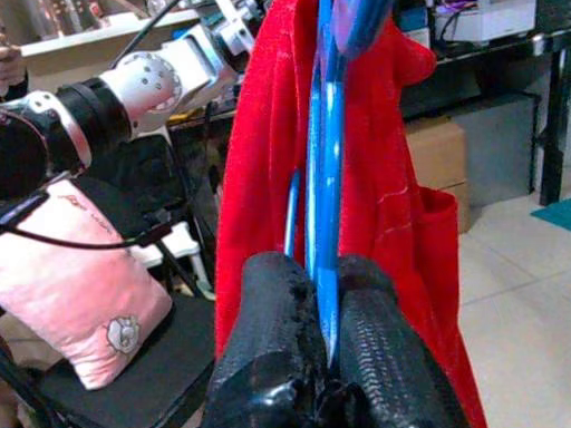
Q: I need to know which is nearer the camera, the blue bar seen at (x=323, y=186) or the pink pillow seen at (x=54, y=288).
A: the blue bar
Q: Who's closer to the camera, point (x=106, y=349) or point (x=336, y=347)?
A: point (x=336, y=347)
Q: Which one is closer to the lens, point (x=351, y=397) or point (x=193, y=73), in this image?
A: point (x=351, y=397)
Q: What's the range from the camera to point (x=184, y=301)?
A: roughly 1051 millimetres
